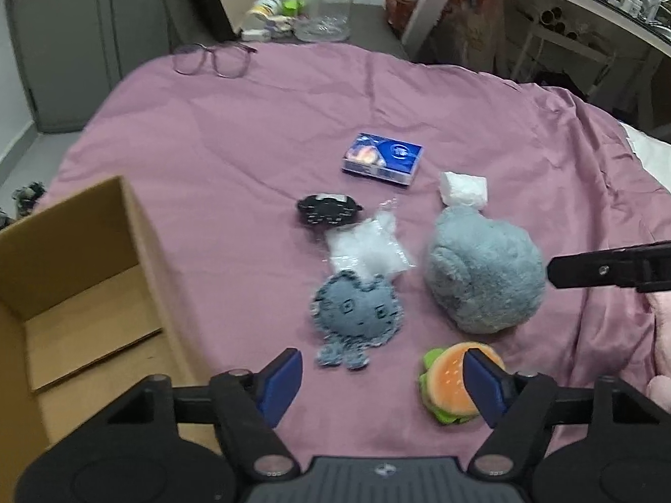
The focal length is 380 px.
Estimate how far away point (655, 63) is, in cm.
95.5
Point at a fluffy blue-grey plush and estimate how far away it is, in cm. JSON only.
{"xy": [484, 272], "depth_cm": 23.6}
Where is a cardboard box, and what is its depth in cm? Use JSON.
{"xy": [81, 287], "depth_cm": 23.6}
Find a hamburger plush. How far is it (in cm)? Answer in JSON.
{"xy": [445, 397], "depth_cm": 22.4}
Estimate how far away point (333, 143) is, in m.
0.404
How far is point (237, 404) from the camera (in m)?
0.080
